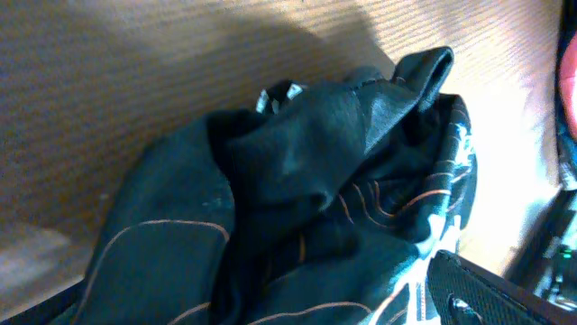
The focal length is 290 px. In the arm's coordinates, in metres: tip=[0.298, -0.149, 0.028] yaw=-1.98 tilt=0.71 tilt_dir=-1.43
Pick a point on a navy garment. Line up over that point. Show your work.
Navy garment: pixel (289, 208)
Where the gripper would land: (287, 266)
Offset right in the image ~ 0.001 m
Offset up in the image ~ 0.019 m
Image right, in the arm's axes = (cos(yaw), sin(yaw)) = (cos(-1.98), sin(-1.98)) = (-0.398, -0.917)
Image up, in the arm's axes = (-sin(yaw), cos(yaw)) = (0.917, -0.398)
Move = offset right * image right + offset up * image up = 0.001 * (-0.398, -0.917) + 0.019 * (0.917, -0.398) = (0.017, -0.008) m
New position = tip + move = (0.298, -0.149) + (0.017, -0.008) = (0.315, -0.157) m
Distance to move = sqrt(0.017**2 + (-0.008)**2) = 0.019 m
Lined up already (within 0.02 m)? 0.019 < 0.02, so yes
